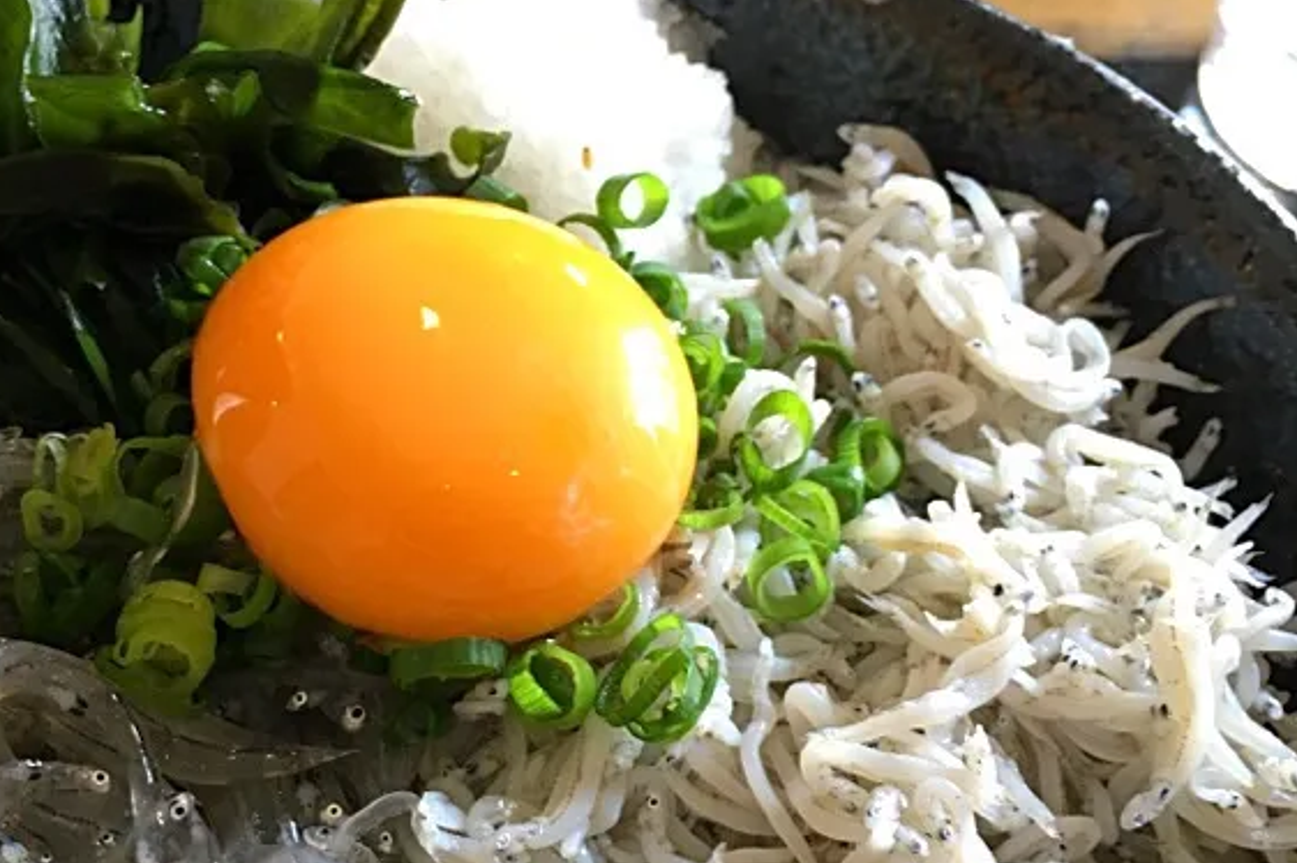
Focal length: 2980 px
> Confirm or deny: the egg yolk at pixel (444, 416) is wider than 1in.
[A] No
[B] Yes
[B]
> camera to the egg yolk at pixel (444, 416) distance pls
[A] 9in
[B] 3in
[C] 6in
[A]
